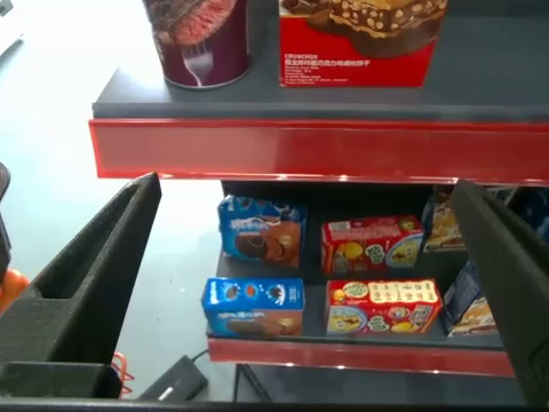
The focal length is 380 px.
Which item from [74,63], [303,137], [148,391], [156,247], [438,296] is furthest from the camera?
[74,63]

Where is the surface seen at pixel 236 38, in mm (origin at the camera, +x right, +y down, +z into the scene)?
(-25, -109, 244)

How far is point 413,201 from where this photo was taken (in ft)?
2.09

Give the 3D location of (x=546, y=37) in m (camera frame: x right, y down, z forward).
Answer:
(0.212, -0.132, 0.290)

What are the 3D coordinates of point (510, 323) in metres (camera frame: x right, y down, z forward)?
(0.060, 0.030, 0.094)

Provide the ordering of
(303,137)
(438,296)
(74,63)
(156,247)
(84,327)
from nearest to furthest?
(84,327) → (303,137) → (438,296) → (156,247) → (74,63)

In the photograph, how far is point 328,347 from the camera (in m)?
0.54

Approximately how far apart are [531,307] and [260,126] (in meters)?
0.18

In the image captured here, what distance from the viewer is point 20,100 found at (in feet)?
7.07

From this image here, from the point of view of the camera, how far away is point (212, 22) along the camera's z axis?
9.02 inches

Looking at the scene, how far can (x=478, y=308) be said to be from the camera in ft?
1.57

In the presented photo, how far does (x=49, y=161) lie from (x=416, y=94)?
198.7 cm

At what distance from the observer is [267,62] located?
0.28 m

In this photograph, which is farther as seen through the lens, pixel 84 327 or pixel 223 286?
pixel 223 286

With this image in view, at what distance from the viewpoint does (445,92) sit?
0.24 metres

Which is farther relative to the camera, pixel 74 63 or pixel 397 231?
pixel 74 63

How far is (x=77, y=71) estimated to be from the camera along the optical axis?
2.33 metres

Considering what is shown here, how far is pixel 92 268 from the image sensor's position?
87 millimetres

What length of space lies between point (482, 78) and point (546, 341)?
0.22m

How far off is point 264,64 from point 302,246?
0.39m

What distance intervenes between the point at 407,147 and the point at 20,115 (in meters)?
2.42

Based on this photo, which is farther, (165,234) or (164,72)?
(165,234)

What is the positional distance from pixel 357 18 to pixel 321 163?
88mm
